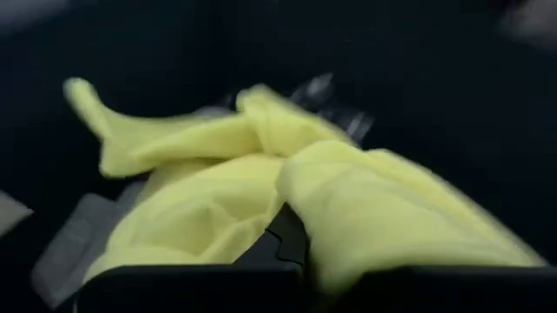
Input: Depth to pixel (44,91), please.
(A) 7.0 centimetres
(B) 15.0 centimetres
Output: B
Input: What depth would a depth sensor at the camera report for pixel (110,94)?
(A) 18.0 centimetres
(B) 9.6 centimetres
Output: A
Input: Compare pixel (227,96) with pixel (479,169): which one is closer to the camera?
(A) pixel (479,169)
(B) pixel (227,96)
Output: A
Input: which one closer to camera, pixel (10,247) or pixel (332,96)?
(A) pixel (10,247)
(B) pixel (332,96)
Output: A
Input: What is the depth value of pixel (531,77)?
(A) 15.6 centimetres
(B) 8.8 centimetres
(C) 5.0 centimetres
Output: A
